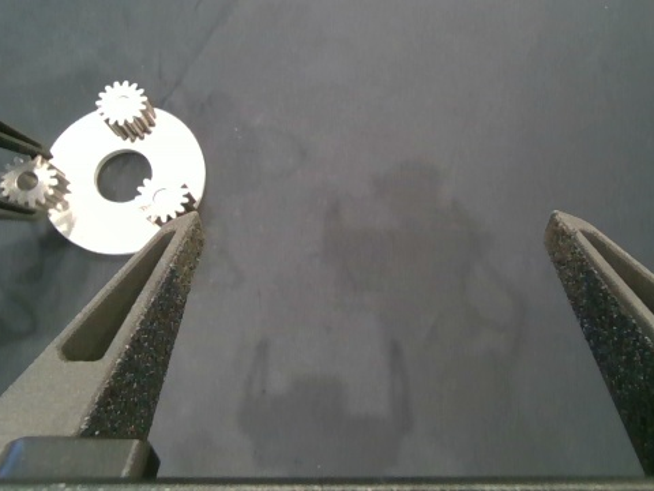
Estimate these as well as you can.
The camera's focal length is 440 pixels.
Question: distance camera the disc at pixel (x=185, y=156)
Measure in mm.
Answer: 389 mm

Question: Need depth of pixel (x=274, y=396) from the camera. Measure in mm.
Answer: 346 mm

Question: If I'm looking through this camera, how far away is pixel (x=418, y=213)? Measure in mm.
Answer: 387 mm

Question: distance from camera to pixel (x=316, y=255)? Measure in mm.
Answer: 376 mm

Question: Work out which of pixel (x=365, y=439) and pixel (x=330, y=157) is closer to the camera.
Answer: pixel (x=365, y=439)

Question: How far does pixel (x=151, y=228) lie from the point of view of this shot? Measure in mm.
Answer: 373 mm

